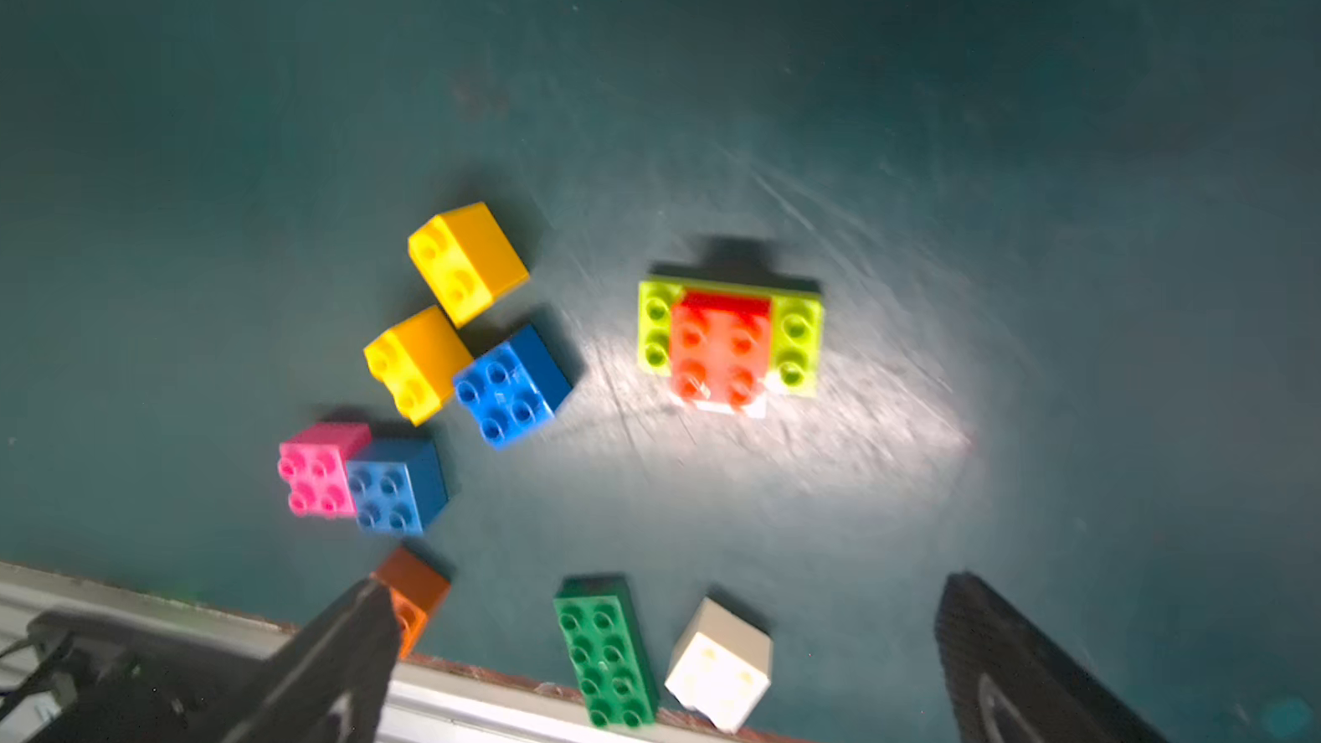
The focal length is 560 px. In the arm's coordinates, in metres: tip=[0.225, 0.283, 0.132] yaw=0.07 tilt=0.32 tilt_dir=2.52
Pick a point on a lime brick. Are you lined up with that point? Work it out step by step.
Lime brick: at (797, 344)
Spot straight below the gripper: (728, 384)
Gap right in the image ≈ 0.022 m
Gap up in the image ≈ 0.008 m
Image right, in the arm's axes = (cos(yaw), sin(yaw)) = (cos(0.07), sin(0.07)) = (0.998, 0.070)
Image up, in the arm's axes = (-sin(yaw), cos(yaw)) = (-0.070, 0.998)
Move = gap right · image right + gap up · image up = 0.022 · (0.998, 0.070) + 0.008 · (-0.070, 0.998) = (0.021, 0.010) m
New position = tip + move = (0.225, 0.283) + (0.021, 0.010) = (0.246, 0.293) m
Length of the move = √(0.021² + 0.010²) = 0.023 m
Lined up (within 0.02 m)? 0.023 ≥ 0.02, so no
